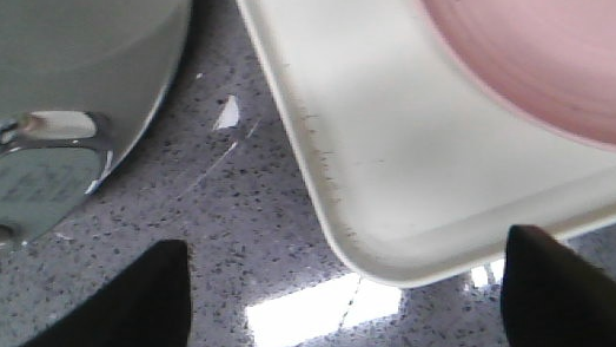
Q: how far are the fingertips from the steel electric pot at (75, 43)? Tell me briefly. Around 4.7 in, I'd say.
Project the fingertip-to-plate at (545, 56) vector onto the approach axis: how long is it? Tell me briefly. Something like 5.6 in.
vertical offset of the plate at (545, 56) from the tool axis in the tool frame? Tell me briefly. A correction of 0.3 in up.
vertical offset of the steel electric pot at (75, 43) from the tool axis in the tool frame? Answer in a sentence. You'd move 1.1 in up.
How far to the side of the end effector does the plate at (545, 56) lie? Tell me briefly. 3.5 in to the right, more or less.
